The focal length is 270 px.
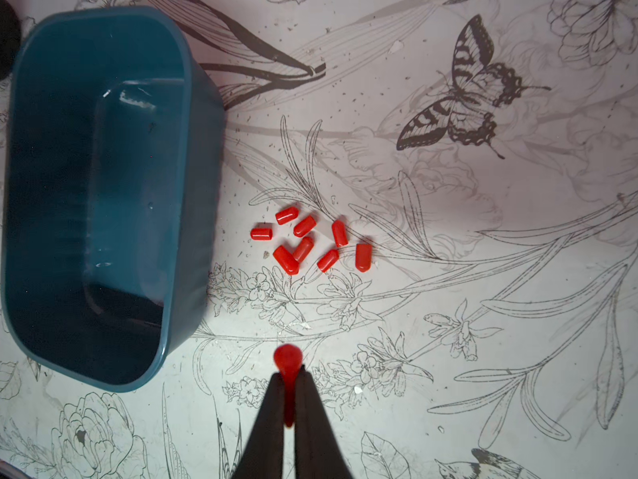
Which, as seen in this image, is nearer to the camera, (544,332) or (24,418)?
(544,332)

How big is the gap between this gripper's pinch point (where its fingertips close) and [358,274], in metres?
0.12

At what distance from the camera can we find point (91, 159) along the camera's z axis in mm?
241

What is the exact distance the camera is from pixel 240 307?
0.749 feet

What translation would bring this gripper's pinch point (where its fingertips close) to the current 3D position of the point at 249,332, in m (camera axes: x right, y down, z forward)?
(-0.051, 0.025, 0.132)

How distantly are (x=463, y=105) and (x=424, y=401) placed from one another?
195mm

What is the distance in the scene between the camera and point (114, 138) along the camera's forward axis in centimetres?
24.0

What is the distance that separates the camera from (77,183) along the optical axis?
234 mm

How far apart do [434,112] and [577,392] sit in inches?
7.50

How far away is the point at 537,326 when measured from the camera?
0.631 feet

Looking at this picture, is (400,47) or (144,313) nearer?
(400,47)

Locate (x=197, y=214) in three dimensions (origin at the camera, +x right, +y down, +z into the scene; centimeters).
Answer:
(-8.9, -1.7, 18.7)

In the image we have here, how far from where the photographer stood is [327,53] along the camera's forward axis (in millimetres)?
206

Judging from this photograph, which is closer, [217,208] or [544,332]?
[544,332]

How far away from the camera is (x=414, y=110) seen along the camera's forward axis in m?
0.20

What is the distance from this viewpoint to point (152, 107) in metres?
0.23

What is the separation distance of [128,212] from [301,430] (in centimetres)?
25.8

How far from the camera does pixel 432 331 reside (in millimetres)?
203

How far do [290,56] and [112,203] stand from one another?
21.1cm

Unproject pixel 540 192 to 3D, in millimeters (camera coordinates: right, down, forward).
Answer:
(140, -28, 188)

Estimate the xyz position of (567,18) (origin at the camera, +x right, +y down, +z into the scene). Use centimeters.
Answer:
(15.1, -12.6, 18.1)

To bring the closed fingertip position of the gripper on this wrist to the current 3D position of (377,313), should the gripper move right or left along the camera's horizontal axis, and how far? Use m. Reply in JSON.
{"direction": "right", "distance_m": 0.052}

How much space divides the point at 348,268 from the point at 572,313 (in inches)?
5.50

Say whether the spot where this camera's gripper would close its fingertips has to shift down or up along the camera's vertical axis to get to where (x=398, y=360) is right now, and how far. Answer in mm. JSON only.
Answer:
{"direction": "down", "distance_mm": 34}

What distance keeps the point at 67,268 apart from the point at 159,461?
0.20m
